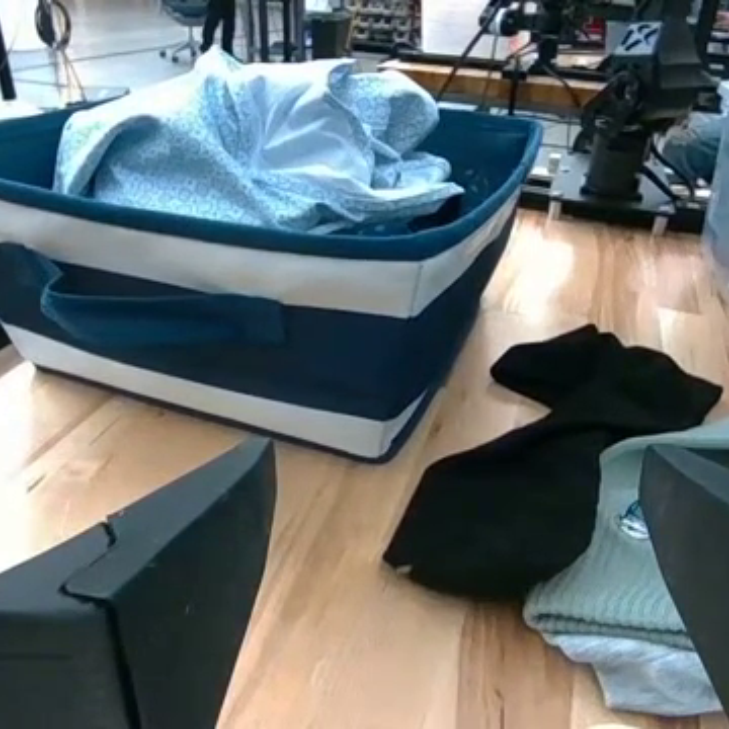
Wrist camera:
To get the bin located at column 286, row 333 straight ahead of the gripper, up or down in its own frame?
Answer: down
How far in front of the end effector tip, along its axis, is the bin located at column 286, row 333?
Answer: 178 mm
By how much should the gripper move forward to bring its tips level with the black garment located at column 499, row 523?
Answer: 148 mm
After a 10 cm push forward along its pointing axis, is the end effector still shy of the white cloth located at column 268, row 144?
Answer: yes
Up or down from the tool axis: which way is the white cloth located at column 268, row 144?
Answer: up
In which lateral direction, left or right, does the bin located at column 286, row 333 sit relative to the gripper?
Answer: left
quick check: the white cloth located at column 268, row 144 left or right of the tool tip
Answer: left
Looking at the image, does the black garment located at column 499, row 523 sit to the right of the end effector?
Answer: yes
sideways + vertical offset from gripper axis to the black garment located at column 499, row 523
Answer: right by 31 mm, down by 104 mm
